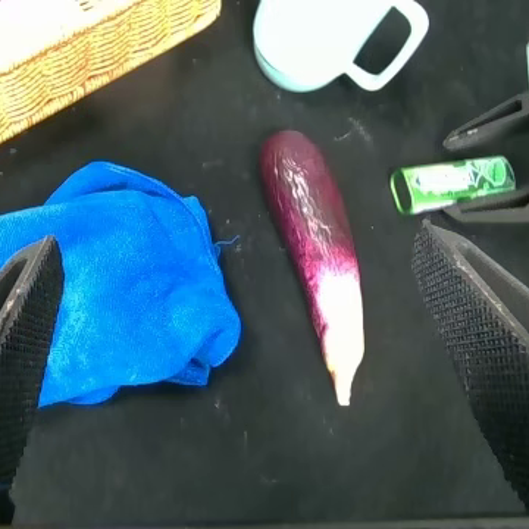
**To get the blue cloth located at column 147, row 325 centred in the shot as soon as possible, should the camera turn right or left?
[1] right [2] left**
[2] left

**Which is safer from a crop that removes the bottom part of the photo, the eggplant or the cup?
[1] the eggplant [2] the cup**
[2] the cup

